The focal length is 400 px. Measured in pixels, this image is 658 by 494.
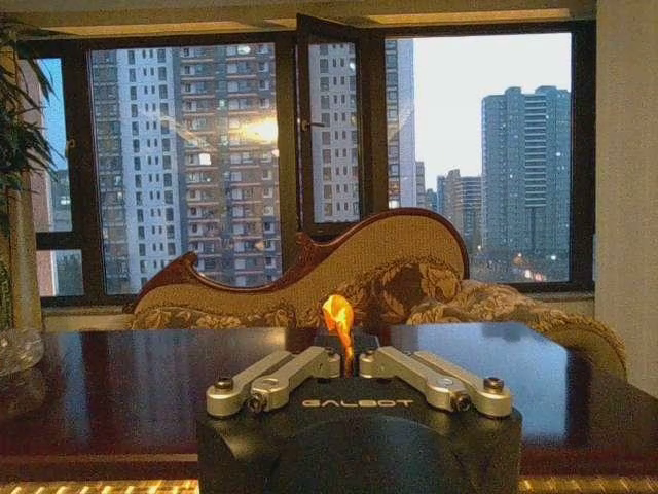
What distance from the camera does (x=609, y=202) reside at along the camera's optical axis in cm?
184.3

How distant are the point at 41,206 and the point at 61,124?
510 millimetres

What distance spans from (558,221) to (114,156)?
280.2cm

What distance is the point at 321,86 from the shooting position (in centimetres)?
238.7

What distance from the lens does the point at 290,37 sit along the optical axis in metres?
2.394

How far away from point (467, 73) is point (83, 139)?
7.730 ft

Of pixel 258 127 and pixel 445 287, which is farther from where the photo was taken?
pixel 258 127

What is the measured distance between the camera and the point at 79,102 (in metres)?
2.369

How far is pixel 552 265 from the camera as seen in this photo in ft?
8.464

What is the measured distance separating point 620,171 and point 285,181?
1709 millimetres

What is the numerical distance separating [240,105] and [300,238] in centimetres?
108.5

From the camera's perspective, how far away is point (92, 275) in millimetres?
2469

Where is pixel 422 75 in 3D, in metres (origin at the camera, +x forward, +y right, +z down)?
(2.443, 0.585, -1.051)

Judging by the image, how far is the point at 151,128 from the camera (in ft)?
7.949

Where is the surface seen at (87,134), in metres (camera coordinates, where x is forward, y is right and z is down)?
(2.391, -1.430, -0.683)

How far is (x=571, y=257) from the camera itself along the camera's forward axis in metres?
2.581

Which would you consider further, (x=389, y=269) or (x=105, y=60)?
(x=105, y=60)

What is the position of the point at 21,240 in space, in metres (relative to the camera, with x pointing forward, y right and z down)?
(2.177, -1.671, -0.042)

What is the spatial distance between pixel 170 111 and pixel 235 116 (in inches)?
15.62

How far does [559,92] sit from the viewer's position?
248.7 centimetres

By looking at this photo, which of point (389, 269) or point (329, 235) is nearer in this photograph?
point (389, 269)
